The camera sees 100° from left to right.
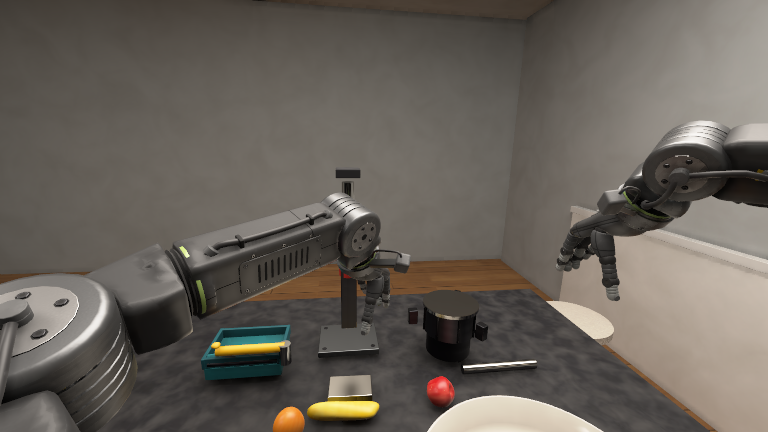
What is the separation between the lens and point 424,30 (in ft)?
11.346

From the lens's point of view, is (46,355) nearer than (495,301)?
Yes

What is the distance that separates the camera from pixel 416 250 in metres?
4.027

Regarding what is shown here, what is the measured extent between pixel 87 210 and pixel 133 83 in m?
1.429

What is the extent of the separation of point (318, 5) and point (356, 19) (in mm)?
396

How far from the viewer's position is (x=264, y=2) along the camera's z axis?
10.530 ft

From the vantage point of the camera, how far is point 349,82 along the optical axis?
3.480 metres

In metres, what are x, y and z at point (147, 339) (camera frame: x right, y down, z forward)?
(-0.188, 0.098, 0.258)

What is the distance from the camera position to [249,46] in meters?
3.280

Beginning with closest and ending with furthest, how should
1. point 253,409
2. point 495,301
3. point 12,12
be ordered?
point 253,409 < point 495,301 < point 12,12

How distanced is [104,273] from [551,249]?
3.441 m

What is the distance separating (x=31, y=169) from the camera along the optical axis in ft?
10.764

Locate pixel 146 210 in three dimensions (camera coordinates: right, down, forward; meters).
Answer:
(-2.565, -0.059, 3.512)

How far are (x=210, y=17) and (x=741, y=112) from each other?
408.0 centimetres

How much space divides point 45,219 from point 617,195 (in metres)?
4.870

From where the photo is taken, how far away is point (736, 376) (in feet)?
5.378

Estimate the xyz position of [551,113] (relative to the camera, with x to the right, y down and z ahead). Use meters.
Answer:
(1.609, -0.985, 3.124)

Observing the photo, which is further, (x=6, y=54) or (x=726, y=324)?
(x=6, y=54)

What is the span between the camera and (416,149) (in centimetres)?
373.9

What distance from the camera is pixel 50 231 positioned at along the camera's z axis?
3436 millimetres

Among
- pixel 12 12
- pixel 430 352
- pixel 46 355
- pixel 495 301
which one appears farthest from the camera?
pixel 12 12

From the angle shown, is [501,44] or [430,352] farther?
[501,44]

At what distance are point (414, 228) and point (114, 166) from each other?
3287mm
